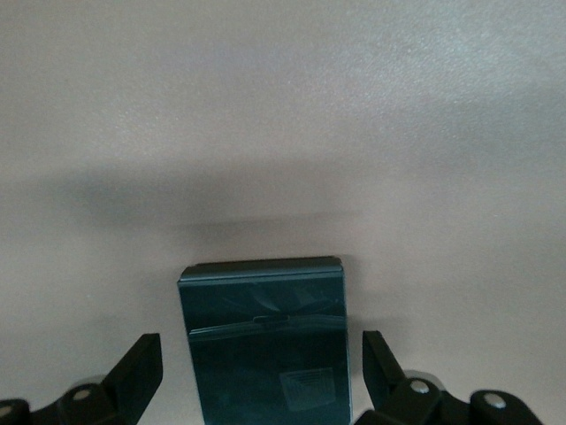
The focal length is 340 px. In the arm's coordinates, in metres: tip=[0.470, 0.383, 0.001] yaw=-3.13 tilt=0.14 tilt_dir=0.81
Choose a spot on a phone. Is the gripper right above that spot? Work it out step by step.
Phone: at (265, 345)
Where the gripper would land: (262, 338)
Gap right in the picture ≈ 0.004 m
Gap up in the picture ≈ 0.007 m (measured parallel to the ground, though from here the point appears below the landing spot)
Picture right, in the arm's axes = (cos(yaw), sin(yaw)) = (cos(-3.13), sin(-3.13)) = (-1.000, -0.012)
Picture up, in the arm's axes = (-sin(yaw), cos(yaw)) = (0.012, -1.000)
Move = gap right × picture right + gap up × picture up = 0.004 × (-1.000, -0.012) + 0.007 × (0.012, -1.000) = (-0.004, -0.007) m
Target = tip + move = (0.470, 0.383) + (-0.004, -0.007) = (0.466, 0.376) m
Length of the move = √((-0.004)² + (-0.007)²) = 0.008 m
Lined up (within 0.02 m)? 0.008 < 0.02, so yes
